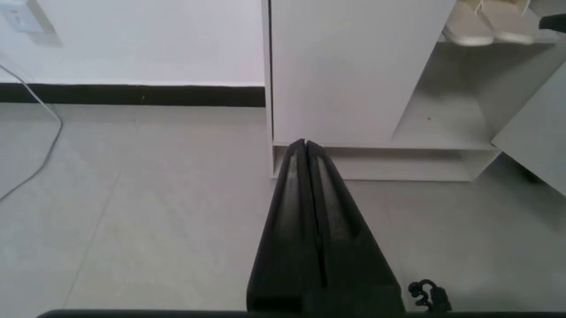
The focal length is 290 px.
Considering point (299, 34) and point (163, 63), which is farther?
point (163, 63)

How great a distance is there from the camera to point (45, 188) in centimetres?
73.6

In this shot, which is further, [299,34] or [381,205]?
[381,205]

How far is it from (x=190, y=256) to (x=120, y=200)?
9.59 inches

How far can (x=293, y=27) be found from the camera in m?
0.427

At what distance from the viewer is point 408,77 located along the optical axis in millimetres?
499

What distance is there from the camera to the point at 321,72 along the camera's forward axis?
0.492 m

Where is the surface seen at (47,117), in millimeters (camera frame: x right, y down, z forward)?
(-709, -139, 870)

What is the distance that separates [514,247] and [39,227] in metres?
1.117

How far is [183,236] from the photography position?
0.668 metres

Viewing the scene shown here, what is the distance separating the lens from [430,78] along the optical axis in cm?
73.7

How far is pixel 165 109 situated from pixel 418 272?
824 millimetres

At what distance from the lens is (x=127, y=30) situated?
730mm

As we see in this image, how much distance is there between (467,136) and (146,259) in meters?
0.768

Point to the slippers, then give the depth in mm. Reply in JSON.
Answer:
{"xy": [491, 21], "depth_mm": 466}

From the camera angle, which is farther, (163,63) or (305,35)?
(163,63)

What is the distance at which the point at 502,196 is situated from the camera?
29.58 inches

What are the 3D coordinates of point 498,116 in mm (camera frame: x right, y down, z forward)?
(476, -104, 629)
